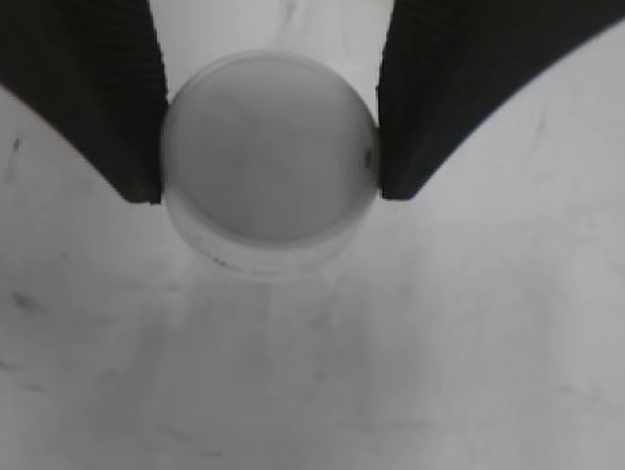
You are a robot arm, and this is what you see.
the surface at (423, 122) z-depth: 9.3 centimeters
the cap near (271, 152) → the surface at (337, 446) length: 6.9 centimeters
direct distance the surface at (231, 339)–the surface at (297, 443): 2.7 centimeters
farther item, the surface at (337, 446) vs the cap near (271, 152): the surface at (337, 446)
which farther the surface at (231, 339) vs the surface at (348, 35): the surface at (348, 35)
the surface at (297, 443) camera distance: 14.2 centimeters
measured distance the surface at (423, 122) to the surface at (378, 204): 6.8 centimeters
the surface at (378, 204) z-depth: 16.0 centimeters
